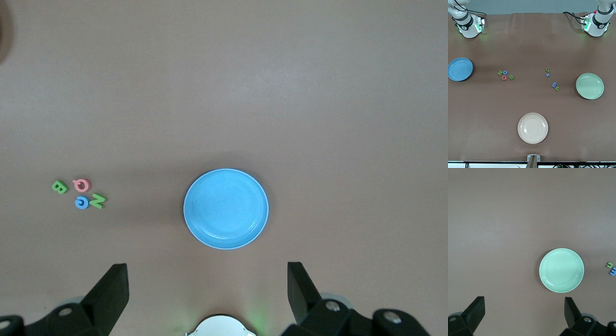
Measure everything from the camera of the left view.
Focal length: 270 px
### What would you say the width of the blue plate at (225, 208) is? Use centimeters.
About 19.9 centimeters.

